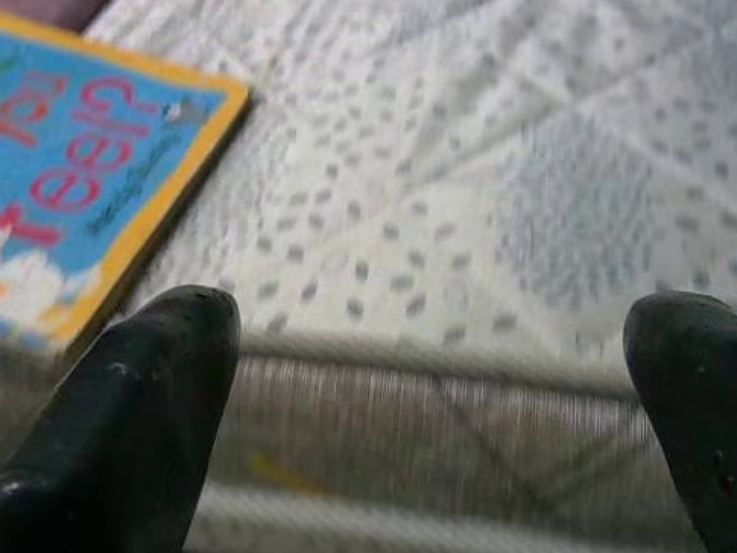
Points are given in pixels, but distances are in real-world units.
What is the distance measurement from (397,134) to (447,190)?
4.4cm

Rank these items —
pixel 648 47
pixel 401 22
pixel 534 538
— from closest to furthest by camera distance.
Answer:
pixel 534 538
pixel 648 47
pixel 401 22

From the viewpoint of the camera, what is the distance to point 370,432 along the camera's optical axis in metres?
0.214

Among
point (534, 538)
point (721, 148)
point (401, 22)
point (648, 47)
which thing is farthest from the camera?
point (401, 22)

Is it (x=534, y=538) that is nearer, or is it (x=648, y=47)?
(x=534, y=538)

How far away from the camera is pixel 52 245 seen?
243 mm

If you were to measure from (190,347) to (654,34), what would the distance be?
315mm

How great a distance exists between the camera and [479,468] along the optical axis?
0.683 feet

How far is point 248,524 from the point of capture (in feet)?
0.837

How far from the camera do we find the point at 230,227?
260 millimetres

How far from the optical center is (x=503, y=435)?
20.2cm

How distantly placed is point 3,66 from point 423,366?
0.254 metres

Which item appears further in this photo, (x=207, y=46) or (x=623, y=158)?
(x=207, y=46)

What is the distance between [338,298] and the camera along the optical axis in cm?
23.0

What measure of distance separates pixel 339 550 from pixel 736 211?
0.213 m

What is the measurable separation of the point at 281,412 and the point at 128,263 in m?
0.084

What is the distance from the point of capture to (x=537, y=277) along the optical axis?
0.734ft

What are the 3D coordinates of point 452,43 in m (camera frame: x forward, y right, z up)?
(0.327, 0.044, 0.123)

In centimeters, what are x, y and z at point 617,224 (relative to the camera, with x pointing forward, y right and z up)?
(23.4, 9.6, 2.0)

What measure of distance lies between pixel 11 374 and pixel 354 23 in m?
0.248

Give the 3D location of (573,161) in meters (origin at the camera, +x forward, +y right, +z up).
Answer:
(0.259, 0.087, 0.048)

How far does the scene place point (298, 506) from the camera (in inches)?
9.45

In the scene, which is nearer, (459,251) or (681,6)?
(459,251)
